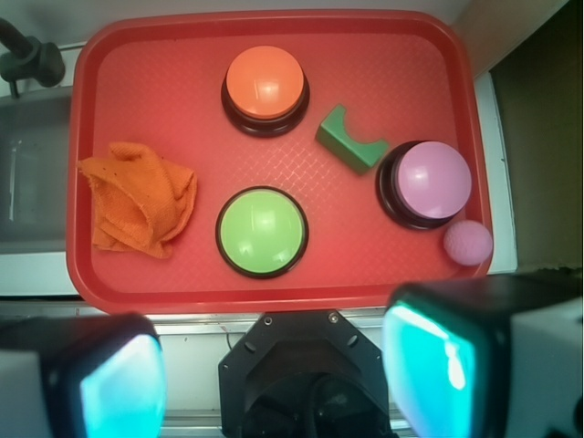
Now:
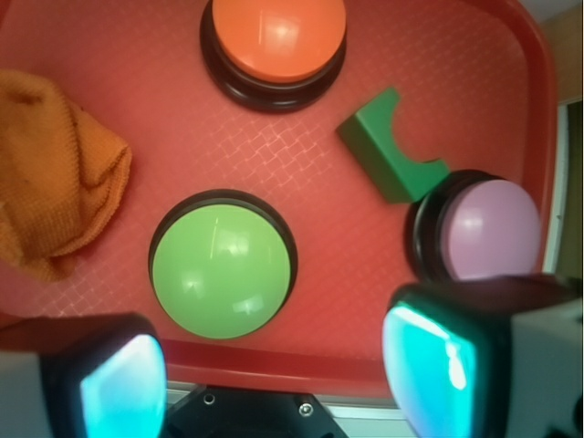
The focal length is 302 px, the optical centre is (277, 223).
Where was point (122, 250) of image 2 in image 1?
[198, 237]
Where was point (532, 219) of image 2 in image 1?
[459, 161]
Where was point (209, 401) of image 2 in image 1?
[268, 323]
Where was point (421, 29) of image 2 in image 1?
[357, 61]
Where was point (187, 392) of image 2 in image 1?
[253, 319]
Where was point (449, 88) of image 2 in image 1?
[385, 93]
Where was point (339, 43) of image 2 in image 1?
[302, 86]
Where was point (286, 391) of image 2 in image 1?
[318, 308]
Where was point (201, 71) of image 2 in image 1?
[226, 122]
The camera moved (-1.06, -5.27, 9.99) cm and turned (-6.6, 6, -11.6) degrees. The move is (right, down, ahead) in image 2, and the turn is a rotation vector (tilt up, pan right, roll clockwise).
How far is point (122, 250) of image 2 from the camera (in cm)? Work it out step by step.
In image 1: (198, 237)
Lens distortion: small
Without the rotation = (198, 237) rotated by (6.6, -6, 11.6) degrees = (165, 182)
Disparity in y = 182 - 250 = -68 px
Pixels from centre = 182 - 223 = -41 px
Depth = (focal length * move down - pixels from centre * move ahead) / disparity = (302 * (-5.27) - (-41) * 9.99) / (-68) = (-1591.54 - (-409.59)) / (-68) = -1181.95 / (-68) = 17.4 cm
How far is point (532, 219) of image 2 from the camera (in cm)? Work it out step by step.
In image 1: (459, 161)
Lens distortion: too large to triangulate
Depth ≈ 17.4 cm
